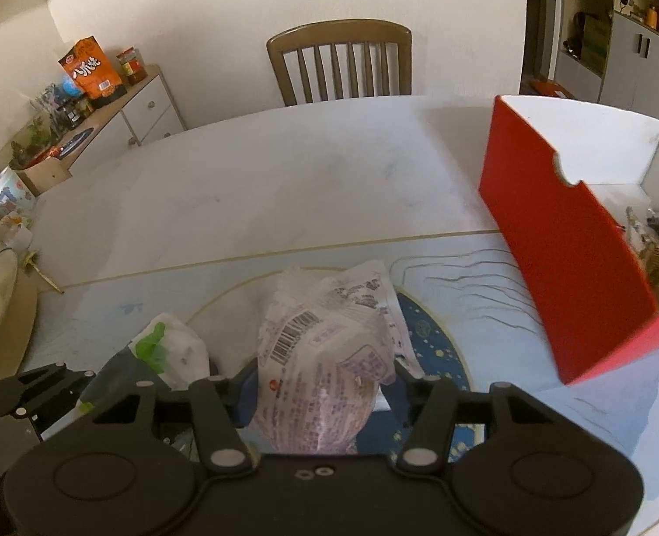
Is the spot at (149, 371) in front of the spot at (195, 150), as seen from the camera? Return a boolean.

true

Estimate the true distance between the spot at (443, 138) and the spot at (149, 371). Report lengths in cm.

~39.2 cm

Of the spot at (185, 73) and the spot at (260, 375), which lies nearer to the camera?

the spot at (260, 375)

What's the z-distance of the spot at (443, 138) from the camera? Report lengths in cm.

~36.9 cm

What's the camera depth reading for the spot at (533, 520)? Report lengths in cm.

~3.2 cm

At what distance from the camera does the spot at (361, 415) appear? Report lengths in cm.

~11.4 cm

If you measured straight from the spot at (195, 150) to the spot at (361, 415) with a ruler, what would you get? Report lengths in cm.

~46.5 cm

